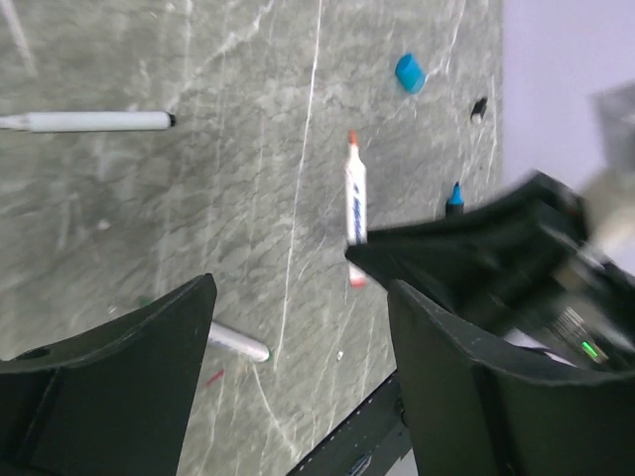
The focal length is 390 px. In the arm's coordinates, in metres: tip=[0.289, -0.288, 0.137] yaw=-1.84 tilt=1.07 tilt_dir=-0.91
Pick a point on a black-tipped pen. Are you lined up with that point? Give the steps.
Black-tipped pen: pixel (90, 120)
Where the gripper would land if it went straight down: (157, 254)
Error right in the image ≈ -0.036 m
Error up in the image ≈ 0.073 m
Image right, in the arm's axes = (cos(yaw), sin(yaw)) = (cos(-1.84), sin(-1.84)) = (-0.266, -0.964)
Image up, in the arm's axes = (-sin(yaw), cos(yaw)) = (0.964, -0.266)
Move = error right × image right + error up × image up = -0.036 × (-0.266, -0.964) + 0.073 × (0.964, -0.266) = (0.080, 0.015) m
New position = tip + move = (0.289, -0.288) + (0.080, 0.015) = (0.369, -0.273) m
Length of the move = √(0.080² + 0.015²) = 0.081 m
Lined up (within 0.02 m)? 0.081 ≥ 0.02, so no
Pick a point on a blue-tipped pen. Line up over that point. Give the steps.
Blue-tipped pen: pixel (454, 198)
Where the gripper would land if it went straight down: (157, 254)
Error right in the image ≈ 0.372 m
Error up in the image ≈ 0.038 m
Image right, in the arm's axes = (cos(yaw), sin(yaw)) = (cos(-1.84), sin(-1.84)) = (-0.266, -0.964)
Image up, in the arm's axes = (-sin(yaw), cos(yaw)) = (0.964, -0.266)
Move = error right × image right + error up × image up = 0.372 × (-0.266, -0.964) + 0.038 × (0.964, -0.266) = (-0.062, -0.369) m
New position = tip + move = (0.289, -0.288) + (-0.062, -0.369) = (0.227, -0.657) m
Length of the move = √((-0.062)² + (-0.369)²) = 0.374 m
Lined up already (within 0.02 m)? 0.374 ≥ 0.02, so no
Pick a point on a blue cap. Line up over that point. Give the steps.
Blue cap: pixel (411, 72)
Where the gripper would land if it went straight down: (157, 254)
Error right in the image ≈ 0.248 m
Error up in the image ≈ 0.160 m
Image right, in the arm's axes = (cos(yaw), sin(yaw)) = (cos(-1.84), sin(-1.84)) = (-0.266, -0.964)
Image up, in the arm's axes = (-sin(yaw), cos(yaw)) = (0.964, -0.266)
Move = error right × image right + error up × image up = 0.248 × (-0.266, -0.964) + 0.160 × (0.964, -0.266) = (0.088, -0.282) m
New position = tip + move = (0.289, -0.288) + (0.088, -0.282) = (0.377, -0.570) m
Length of the move = √(0.088² + (-0.282)²) = 0.295 m
Lined up already (within 0.02 m)? 0.295 ≥ 0.02, so no
